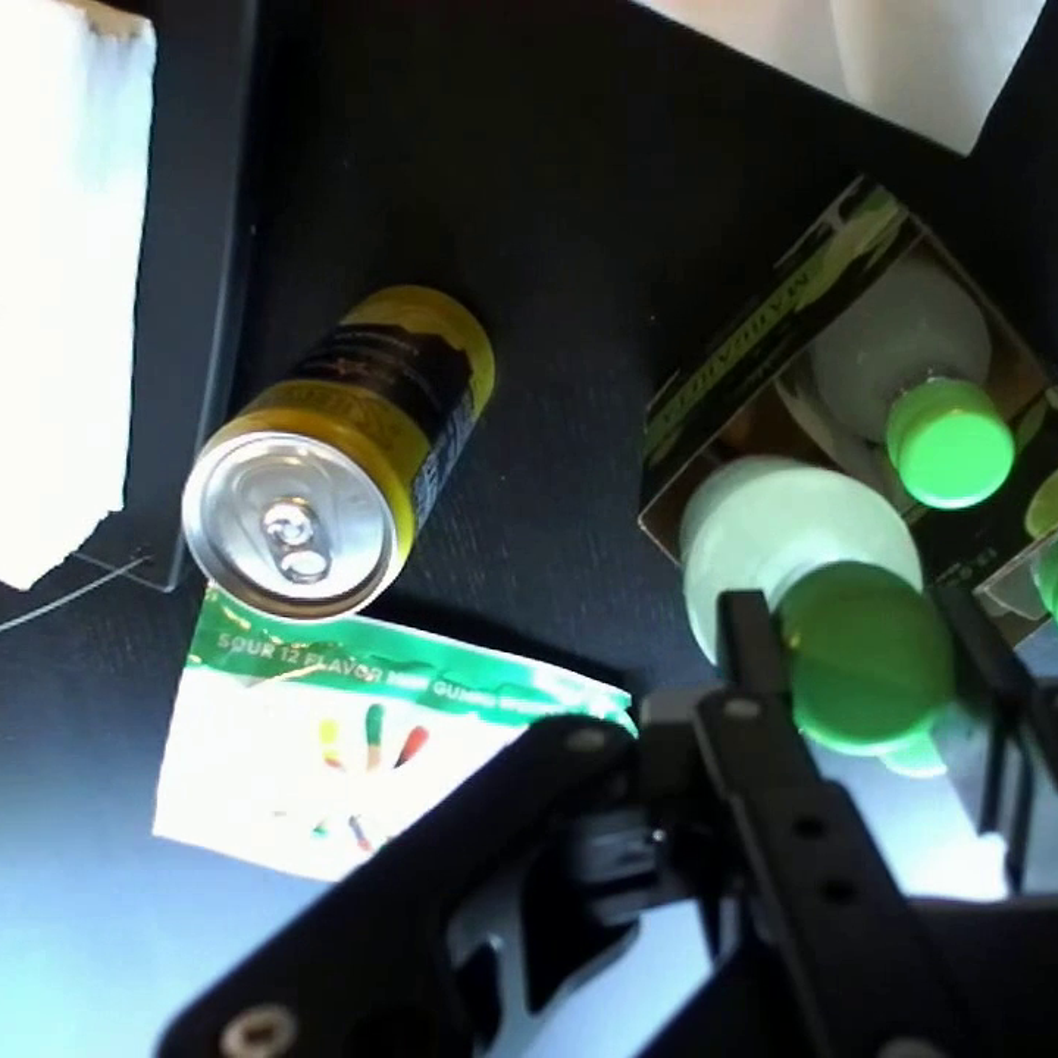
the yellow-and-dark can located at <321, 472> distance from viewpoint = 26.9cm.
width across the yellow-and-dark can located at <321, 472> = 5.3cm.
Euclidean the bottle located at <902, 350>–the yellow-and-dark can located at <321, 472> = 15.4cm.
